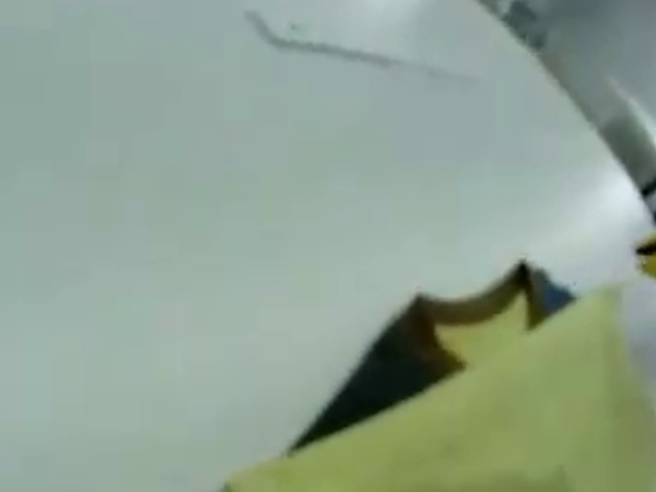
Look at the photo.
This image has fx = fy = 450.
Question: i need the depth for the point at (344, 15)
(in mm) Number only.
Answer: 435

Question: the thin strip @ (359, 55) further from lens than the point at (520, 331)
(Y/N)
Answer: Y

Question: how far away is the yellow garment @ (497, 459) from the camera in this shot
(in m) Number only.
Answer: 0.203

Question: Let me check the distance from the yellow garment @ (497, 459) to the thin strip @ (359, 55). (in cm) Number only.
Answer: 34.1

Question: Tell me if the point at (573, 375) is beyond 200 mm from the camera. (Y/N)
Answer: Y

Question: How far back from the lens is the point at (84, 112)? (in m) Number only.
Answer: 0.209

